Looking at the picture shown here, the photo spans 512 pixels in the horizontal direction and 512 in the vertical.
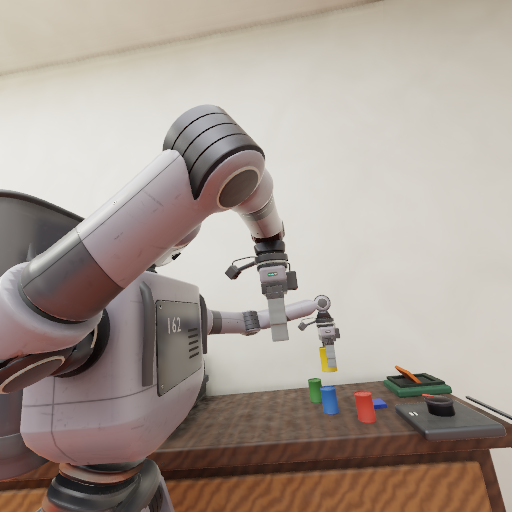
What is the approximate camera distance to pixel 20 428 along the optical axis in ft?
1.165

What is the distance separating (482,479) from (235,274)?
0.911 meters

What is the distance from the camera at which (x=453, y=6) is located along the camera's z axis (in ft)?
5.303

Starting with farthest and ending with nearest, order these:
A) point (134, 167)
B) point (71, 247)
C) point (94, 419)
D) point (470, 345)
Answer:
point (134, 167) → point (470, 345) → point (94, 419) → point (71, 247)

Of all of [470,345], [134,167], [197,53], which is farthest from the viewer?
[197,53]

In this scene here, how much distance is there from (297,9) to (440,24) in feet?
2.939

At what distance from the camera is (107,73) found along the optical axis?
1788 millimetres

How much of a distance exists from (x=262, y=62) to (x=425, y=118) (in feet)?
3.485

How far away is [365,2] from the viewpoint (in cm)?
168.1

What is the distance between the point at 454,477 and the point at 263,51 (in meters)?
2.253

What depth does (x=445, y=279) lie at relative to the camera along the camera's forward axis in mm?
1290

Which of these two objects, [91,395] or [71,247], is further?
[91,395]

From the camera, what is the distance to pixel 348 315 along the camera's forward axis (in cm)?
130.1

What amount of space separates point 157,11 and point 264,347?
6.946 ft

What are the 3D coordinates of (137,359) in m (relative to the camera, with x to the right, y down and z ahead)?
(-0.170, 0.149, 0.370)

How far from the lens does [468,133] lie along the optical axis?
1.435m

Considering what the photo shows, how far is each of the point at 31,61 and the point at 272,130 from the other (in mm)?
1805

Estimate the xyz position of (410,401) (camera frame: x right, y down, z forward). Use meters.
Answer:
(0.569, 0.536, 0.948)

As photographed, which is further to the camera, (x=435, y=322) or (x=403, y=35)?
(x=403, y=35)

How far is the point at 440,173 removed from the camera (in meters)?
1.404

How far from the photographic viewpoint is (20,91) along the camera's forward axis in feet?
6.021

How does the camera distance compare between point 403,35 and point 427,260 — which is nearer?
point 427,260

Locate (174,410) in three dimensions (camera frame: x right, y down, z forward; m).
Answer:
(-0.143, 0.272, 0.453)
